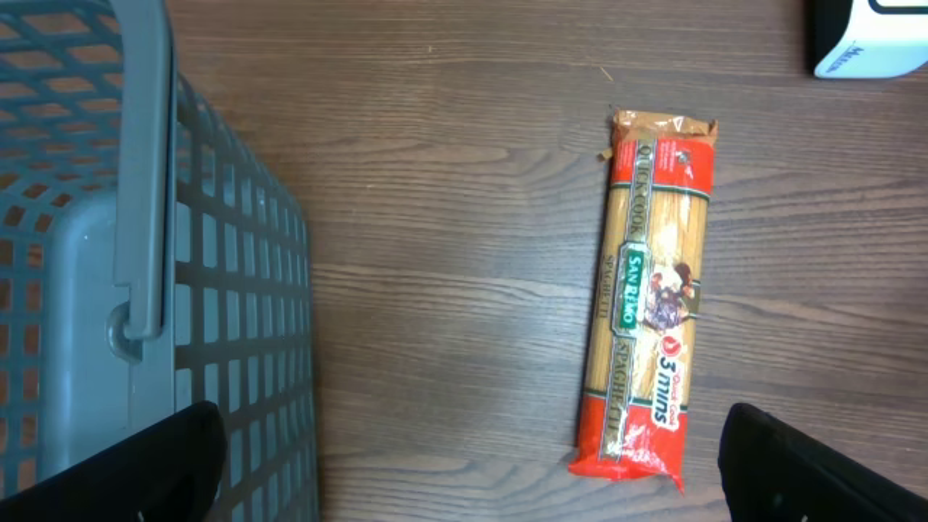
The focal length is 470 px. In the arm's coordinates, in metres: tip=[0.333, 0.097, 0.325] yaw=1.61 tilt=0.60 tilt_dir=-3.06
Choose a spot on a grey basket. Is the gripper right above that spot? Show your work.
Grey basket: at (155, 251)
Going straight down, the gripper lands at: (477, 352)
Error right in the picture ≈ -0.112 m
Error up in the picture ≈ 0.046 m
Picture right, in the arm's axes = (cos(yaw), sin(yaw)) = (cos(1.61), sin(1.61)) = (-0.039, 0.999)
Picture up, in the arm's axes = (-sin(yaw), cos(yaw)) = (-0.999, -0.039)
Move = error right · picture right + error up · picture up = -0.112 · (-0.039, 0.999) + 0.046 · (-0.999, -0.039) = (-0.042, -0.114) m
Goal = tip + move = (0.333, 0.097) + (-0.042, -0.114) = (0.291, -0.017) m
Length of the move = √((-0.042)² + (-0.114)²) = 0.121 m
Lined up (within 0.02 m)? 0.121 ≥ 0.02, so no
